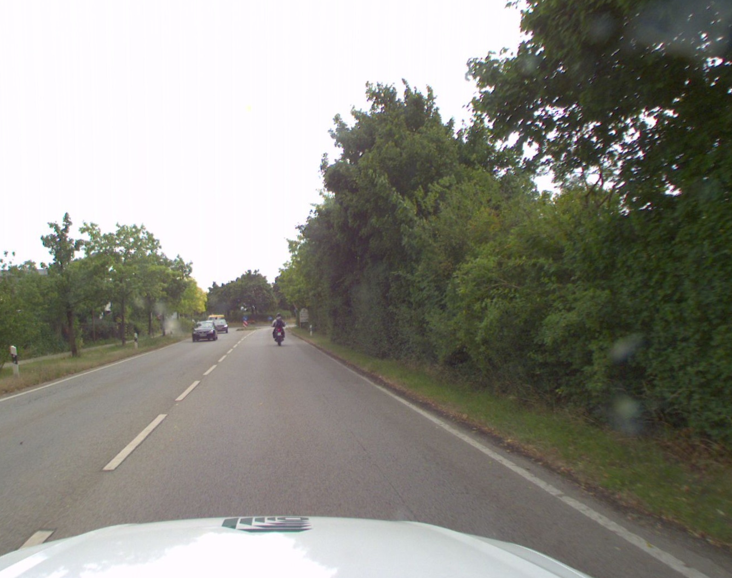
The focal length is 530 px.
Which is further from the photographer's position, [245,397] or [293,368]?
[293,368]

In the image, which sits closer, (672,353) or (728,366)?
(728,366)

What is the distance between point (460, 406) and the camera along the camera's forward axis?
28.6 ft

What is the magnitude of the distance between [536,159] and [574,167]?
0.42m

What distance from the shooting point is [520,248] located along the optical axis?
30.1 feet

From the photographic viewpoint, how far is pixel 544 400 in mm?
8807

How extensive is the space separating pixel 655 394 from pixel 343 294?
59.5ft

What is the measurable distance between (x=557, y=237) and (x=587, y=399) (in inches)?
86.2

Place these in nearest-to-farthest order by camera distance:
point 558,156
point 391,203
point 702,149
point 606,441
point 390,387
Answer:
point 702,149, point 606,441, point 558,156, point 390,387, point 391,203

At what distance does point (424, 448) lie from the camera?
6.23 meters

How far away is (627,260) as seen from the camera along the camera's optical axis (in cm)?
653

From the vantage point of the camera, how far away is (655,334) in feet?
20.7

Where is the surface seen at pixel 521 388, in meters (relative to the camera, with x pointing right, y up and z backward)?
(2.41, -1.64, -9.32)

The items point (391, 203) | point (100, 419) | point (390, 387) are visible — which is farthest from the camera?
point (391, 203)

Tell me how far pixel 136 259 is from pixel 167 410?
26.0m

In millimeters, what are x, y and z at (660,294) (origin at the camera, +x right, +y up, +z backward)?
(2920, -75, -6232)

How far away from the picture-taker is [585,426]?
7.53 meters

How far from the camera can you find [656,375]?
6.26 m

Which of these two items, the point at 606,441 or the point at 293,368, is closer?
the point at 606,441

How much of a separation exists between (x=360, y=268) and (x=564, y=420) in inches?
539

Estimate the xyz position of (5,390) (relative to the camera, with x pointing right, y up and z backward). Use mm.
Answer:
(-8318, -2306, -10750)

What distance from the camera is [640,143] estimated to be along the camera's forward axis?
632 cm

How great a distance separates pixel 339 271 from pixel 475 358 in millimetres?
12804
